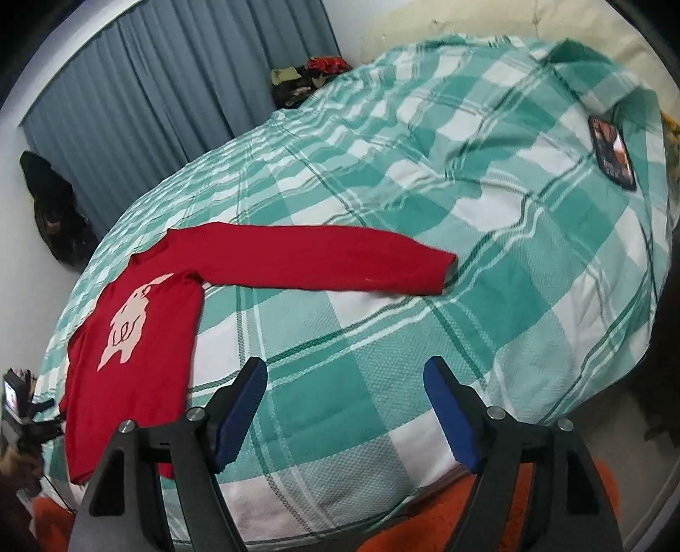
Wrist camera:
depth of pixel column 515, row 248
Answer in centimetres.
The camera sees pixel column 515, row 248 at a depth of 19.4 centimeters.

Is pixel column 232, row 116 out past 90 centimeters from the camera?
Yes.

Range to pixel column 309, row 147? Answer in centimetres.
Relative to the camera, pixel column 309, row 147 sits at a depth of 61.5 centimeters.

In this picture, how far from the camera is pixel column 336, row 84? Answer in centimetres.
The estimated depth of pixel column 336, row 84 from the camera is 103.2 centimeters.

How far away from the viewer does pixel column 191, row 341 sit? Answer in centimetres.
The distance between the lens and pixel column 191, row 341 is 25.7 centimeters.

